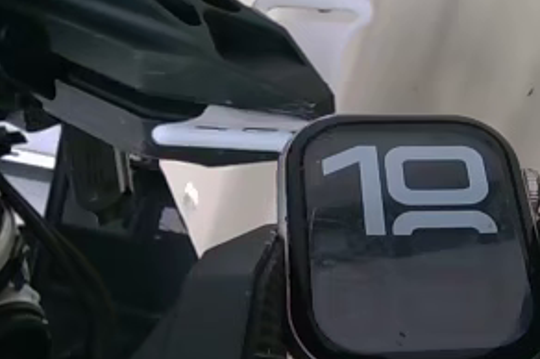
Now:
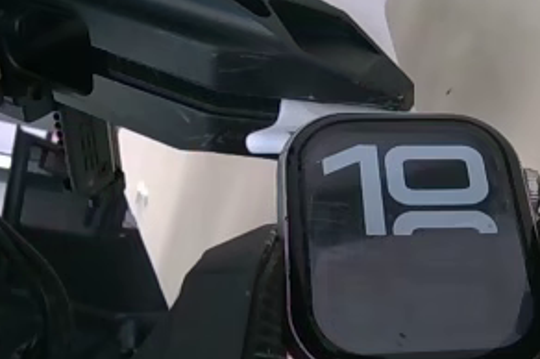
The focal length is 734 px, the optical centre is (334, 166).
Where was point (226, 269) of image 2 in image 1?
on the gripper
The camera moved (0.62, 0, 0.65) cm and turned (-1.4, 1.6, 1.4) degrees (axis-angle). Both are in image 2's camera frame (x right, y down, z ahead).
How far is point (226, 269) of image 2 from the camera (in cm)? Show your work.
Same point in image 1: it moves with the camera, so can't triangulate
Depth by eye ≈ 8.4 cm
